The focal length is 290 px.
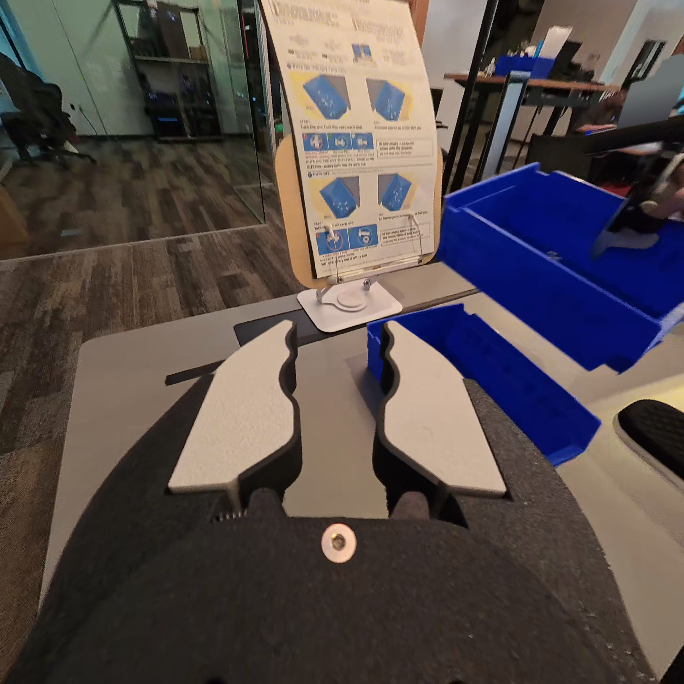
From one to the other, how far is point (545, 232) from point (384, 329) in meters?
0.530

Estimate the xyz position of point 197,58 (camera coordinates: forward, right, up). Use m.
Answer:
(4.564, -2.297, 4.513)

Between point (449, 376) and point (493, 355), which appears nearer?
point (449, 376)

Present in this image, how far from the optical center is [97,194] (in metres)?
3.210

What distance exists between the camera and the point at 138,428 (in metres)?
0.433

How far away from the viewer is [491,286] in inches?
16.24

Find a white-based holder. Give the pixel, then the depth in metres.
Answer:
(350, 301), 0.690 metres

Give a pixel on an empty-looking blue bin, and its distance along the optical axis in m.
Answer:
(481,370), 0.538 m

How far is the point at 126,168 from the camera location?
4.050 metres

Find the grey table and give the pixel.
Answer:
(148,370)

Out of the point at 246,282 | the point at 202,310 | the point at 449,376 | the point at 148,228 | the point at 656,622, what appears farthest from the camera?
the point at 148,228

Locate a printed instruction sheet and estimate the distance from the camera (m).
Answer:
(362, 148), 0.479 m

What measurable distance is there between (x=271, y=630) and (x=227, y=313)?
66.3cm

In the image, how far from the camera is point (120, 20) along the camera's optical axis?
430.0 centimetres

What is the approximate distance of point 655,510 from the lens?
0.398 m

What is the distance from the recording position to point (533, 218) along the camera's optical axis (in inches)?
19.62

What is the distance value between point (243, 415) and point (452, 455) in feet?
0.180

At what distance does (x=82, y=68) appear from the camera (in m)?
4.418

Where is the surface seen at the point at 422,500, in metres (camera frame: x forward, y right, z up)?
(0.059, 0.017, -0.033)

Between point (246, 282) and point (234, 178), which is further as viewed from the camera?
point (234, 178)

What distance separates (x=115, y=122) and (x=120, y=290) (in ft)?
17.016
